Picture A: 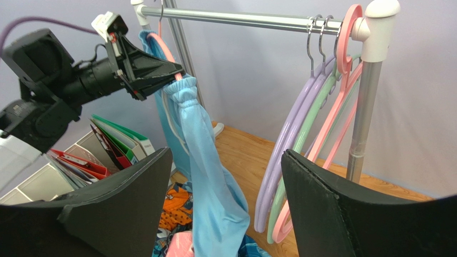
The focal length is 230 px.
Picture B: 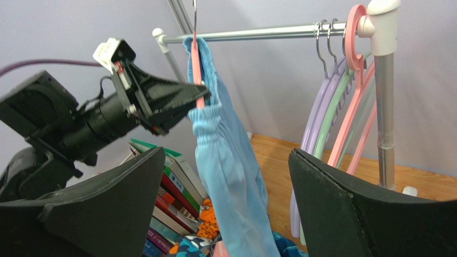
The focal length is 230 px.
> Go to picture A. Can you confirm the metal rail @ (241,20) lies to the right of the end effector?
Yes
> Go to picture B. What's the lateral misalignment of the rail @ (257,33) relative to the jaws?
Right 54 mm
